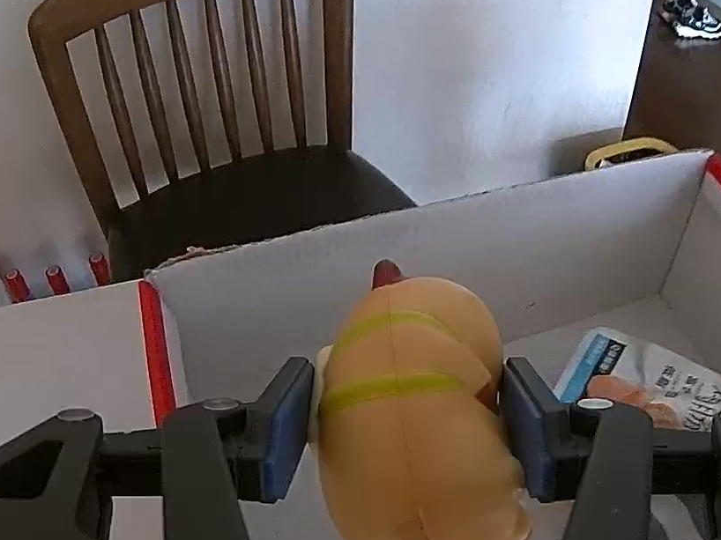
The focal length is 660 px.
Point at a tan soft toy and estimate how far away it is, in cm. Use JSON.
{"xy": [420, 477], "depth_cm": 11.5}
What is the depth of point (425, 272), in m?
0.293
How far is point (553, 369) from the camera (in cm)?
34.0
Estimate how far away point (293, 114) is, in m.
1.002
